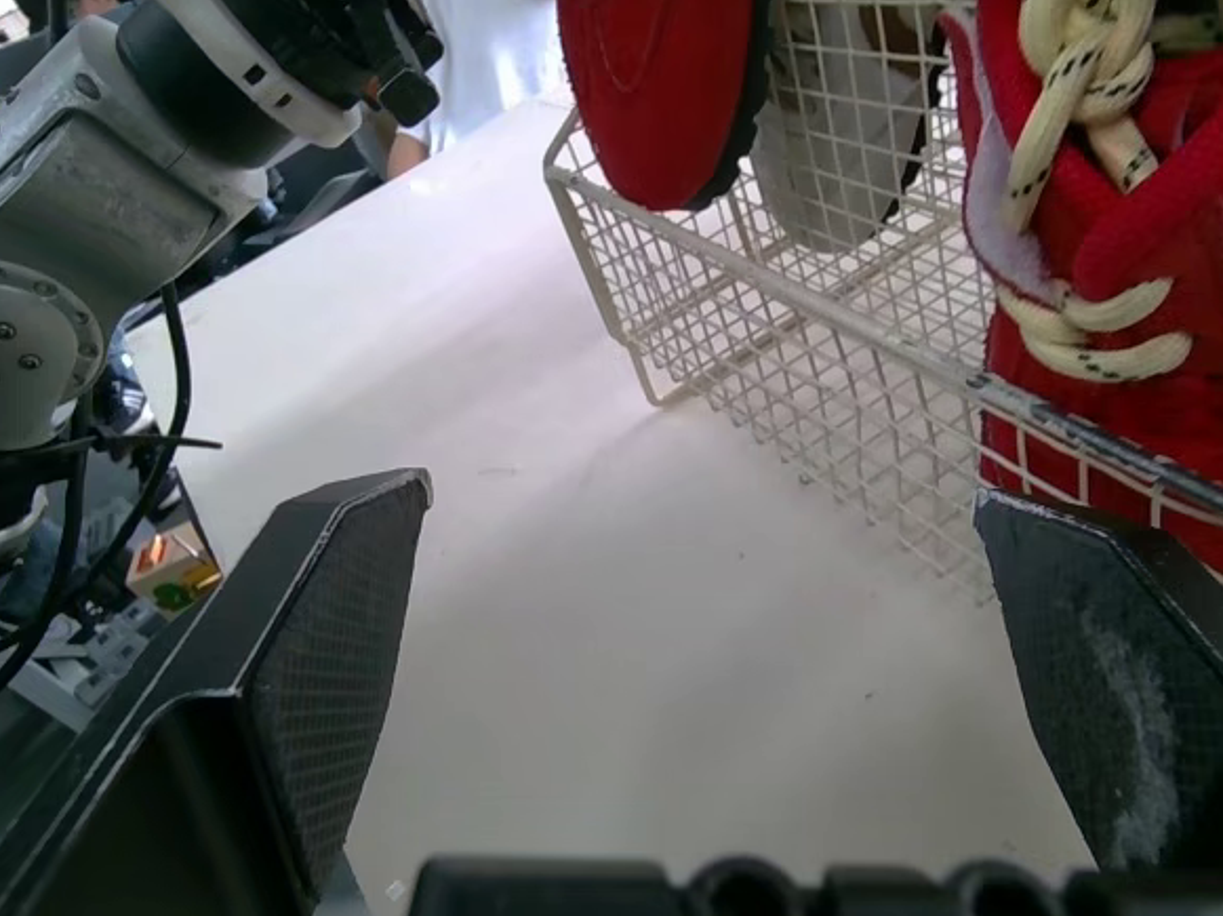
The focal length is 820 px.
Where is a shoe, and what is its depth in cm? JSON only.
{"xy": [668, 49], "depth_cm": 21.6}
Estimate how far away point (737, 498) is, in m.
0.287
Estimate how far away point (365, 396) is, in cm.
43.4
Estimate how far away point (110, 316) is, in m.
0.240
